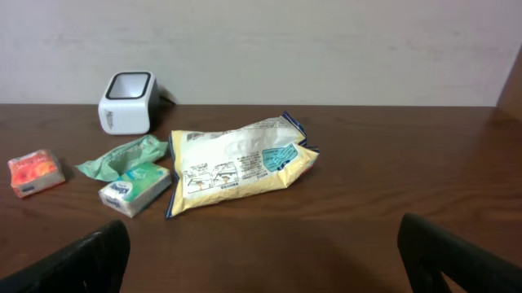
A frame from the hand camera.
Prompt: With 0.35 m more along my pointing direction, would I still be short of the orange pack located at (37, 174)? Reply YES or NO.
Response: NO

Prompt: Forward gap along the tool axis between gripper tips and the light green wrapper located at (143, 150), in metres?
Response: 0.282

Prompt: Give the along-axis distance from the fingertip plane to the large yellow bag located at (243, 162). [metres]
Response: 0.221

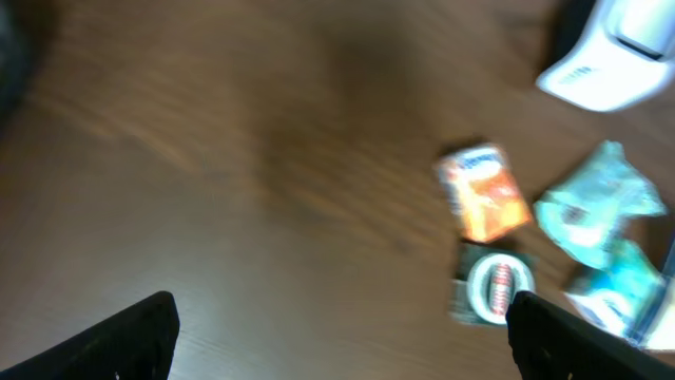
Prompt: With 0.095 m more along my pointing direction, would I still be short of the green packet located at (608, 194)? Reply YES or NO.
Response: YES

Prompt: Forward gap along the tool axis between gripper tips and the orange tissue pack located at (490, 210), in metres?
Response: 0.171

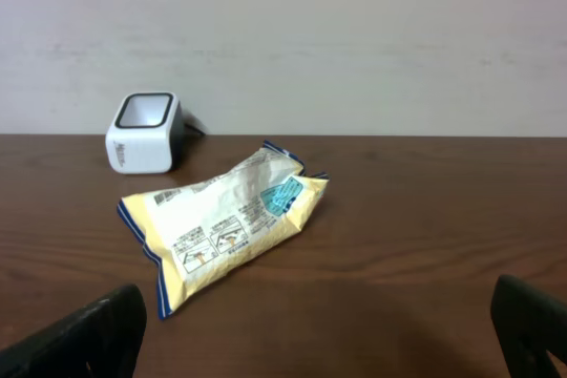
Prompt: With 0.1 m more along my pointing direction, would I still be short of the large yellow bag located at (204, 225)? Reply YES or NO.
Response: YES

